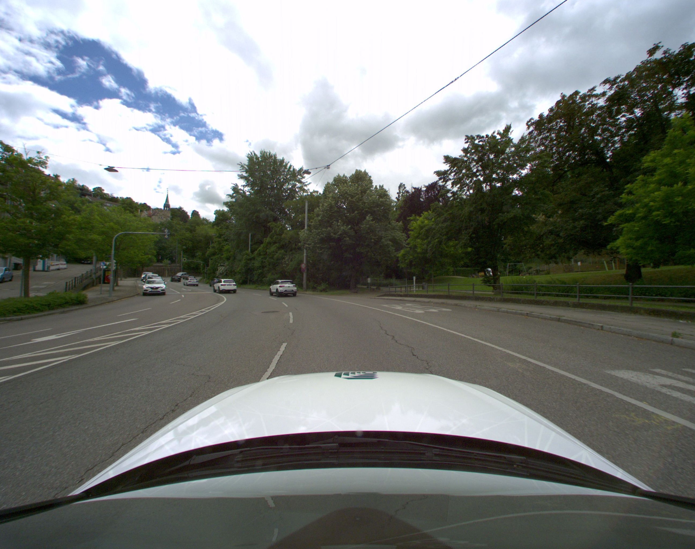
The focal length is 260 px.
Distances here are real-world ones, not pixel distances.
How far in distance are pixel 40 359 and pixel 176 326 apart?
3.67 m

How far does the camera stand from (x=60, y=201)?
16090 mm

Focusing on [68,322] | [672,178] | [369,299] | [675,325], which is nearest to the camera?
[675,325]

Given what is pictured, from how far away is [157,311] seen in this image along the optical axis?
14166 millimetres

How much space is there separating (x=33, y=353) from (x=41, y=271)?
5120 cm

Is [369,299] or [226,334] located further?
[369,299]

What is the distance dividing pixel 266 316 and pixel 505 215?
522 inches

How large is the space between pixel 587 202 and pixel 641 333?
1663 cm

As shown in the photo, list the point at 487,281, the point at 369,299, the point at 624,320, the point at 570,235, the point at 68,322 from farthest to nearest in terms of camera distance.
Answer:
the point at 570,235 → the point at 369,299 → the point at 487,281 → the point at 68,322 → the point at 624,320

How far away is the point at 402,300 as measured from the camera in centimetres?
1745

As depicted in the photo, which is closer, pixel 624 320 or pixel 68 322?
pixel 624 320

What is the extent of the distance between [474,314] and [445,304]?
374 centimetres

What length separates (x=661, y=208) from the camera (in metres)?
9.29

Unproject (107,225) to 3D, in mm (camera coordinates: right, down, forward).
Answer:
(-23624, -4520, 25141)

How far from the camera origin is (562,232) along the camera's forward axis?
63.1 feet

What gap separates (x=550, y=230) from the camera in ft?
65.9

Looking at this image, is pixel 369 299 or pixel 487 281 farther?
pixel 369 299

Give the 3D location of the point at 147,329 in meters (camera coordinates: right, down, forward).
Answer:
(-7.05, 1.91, 8.95)

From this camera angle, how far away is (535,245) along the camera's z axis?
80.1 feet

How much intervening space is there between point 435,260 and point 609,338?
18213 millimetres

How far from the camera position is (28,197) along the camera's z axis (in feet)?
48.4

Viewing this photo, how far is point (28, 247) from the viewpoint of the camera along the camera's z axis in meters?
14.5

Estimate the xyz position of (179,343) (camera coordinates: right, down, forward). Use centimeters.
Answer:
(-436, 176, 657)
